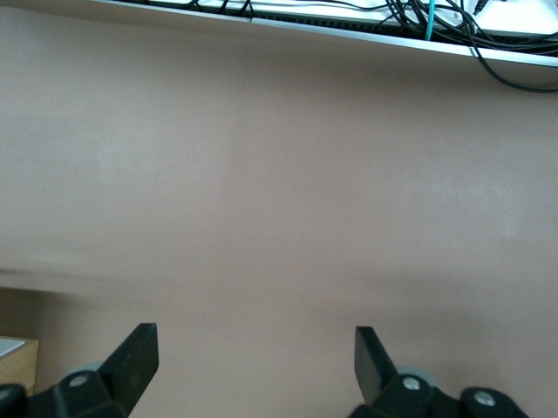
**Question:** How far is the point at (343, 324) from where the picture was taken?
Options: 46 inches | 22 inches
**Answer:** 22 inches

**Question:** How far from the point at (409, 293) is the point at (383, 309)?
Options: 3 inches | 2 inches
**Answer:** 2 inches

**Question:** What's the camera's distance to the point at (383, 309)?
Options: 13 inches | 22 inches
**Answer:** 22 inches

